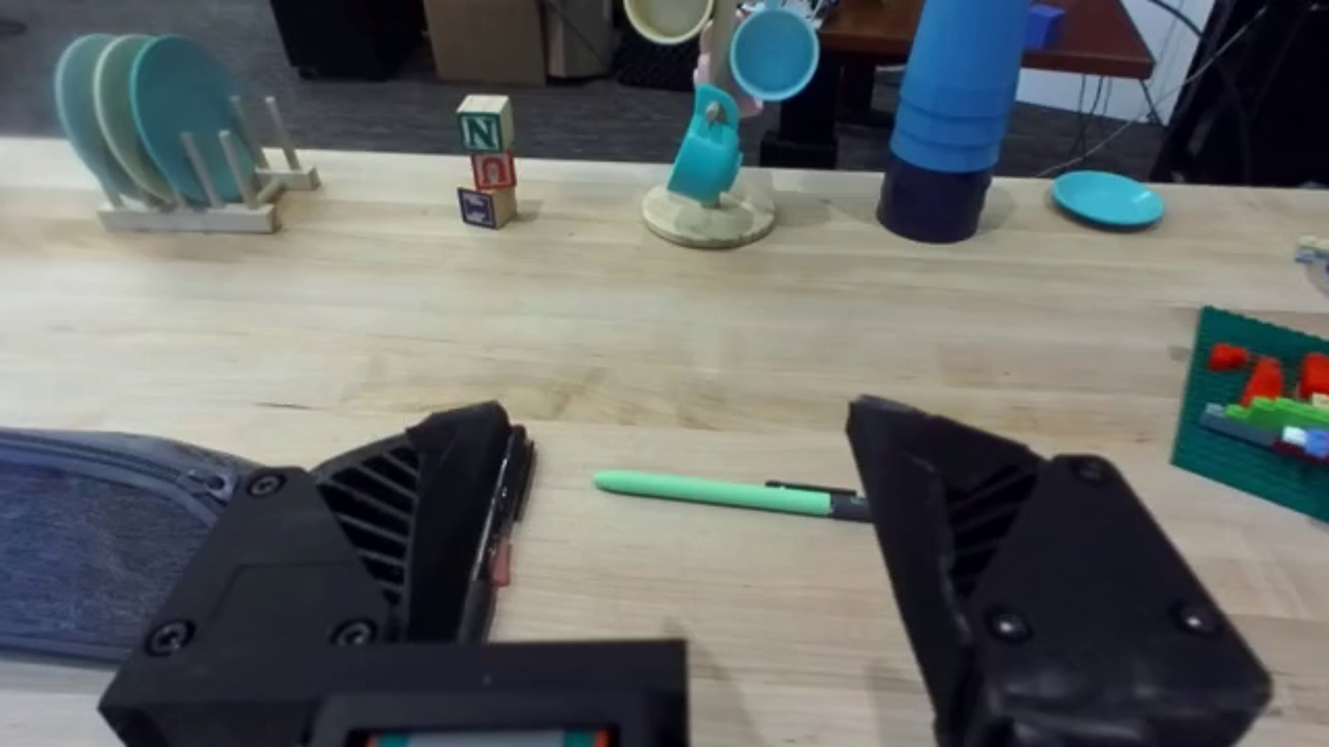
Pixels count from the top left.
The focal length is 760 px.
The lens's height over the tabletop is 28.7 cm.
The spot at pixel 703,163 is 6.9 cm above the tabletop.
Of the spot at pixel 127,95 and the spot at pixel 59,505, the spot at pixel 59,505 is lower.
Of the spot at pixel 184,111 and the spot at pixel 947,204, the spot at pixel 184,111 is higher.
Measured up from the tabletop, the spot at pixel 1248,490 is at 0.0 cm.
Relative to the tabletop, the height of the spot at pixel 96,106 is 9.3 cm.
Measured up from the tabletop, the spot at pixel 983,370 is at 0.0 cm.
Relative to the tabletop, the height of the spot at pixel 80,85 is 10.2 cm.
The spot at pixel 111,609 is 3.5 cm above the tabletop.
